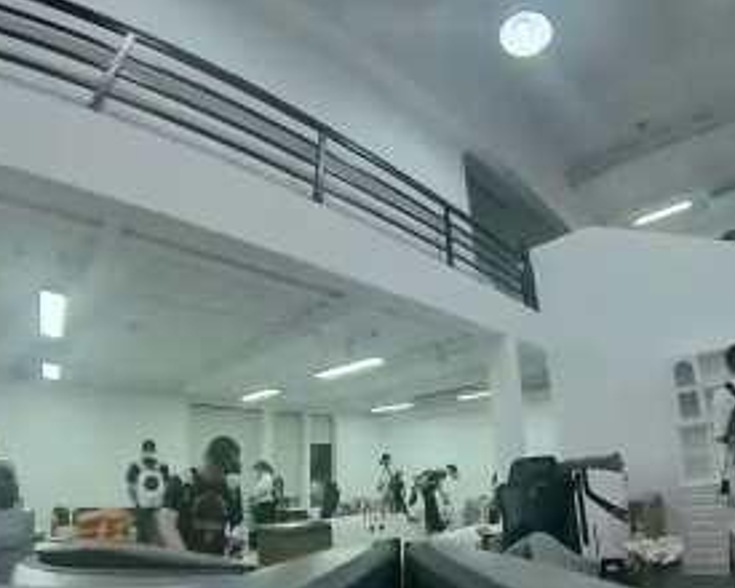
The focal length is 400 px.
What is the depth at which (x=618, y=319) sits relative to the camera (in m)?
3.853

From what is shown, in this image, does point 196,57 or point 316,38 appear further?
point 316,38

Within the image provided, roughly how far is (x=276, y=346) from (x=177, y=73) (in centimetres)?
293.1

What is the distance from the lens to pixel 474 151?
5183 mm

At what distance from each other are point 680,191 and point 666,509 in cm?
663.7

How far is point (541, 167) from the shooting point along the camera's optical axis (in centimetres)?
629.5

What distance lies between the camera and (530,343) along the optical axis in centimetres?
428.4

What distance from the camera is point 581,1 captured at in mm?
4009

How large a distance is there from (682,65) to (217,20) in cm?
600.2

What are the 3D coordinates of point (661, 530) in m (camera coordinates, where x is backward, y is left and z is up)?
(-2.795, -2.725, -2.164)

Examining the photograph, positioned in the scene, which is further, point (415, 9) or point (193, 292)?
point (415, 9)

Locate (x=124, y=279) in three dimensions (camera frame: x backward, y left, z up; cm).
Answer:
(-310.8, 200.3, 15.1)

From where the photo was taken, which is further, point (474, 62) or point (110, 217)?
point (474, 62)

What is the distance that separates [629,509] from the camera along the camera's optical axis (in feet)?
8.669

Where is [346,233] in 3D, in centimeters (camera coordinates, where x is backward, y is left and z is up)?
(-286.2, 15.3, 42.7)

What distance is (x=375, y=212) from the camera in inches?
135.69

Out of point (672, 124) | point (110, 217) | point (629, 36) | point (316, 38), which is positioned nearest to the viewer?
point (110, 217)

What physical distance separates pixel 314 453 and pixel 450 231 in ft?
12.997

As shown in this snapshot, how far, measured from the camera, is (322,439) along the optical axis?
6.056m

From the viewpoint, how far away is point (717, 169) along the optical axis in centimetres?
598.9

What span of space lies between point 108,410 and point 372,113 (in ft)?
18.038

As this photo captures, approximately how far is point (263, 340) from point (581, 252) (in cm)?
383.7

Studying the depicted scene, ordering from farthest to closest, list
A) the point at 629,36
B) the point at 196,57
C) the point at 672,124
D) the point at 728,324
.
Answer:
the point at 672,124 → the point at 629,36 → the point at 728,324 → the point at 196,57
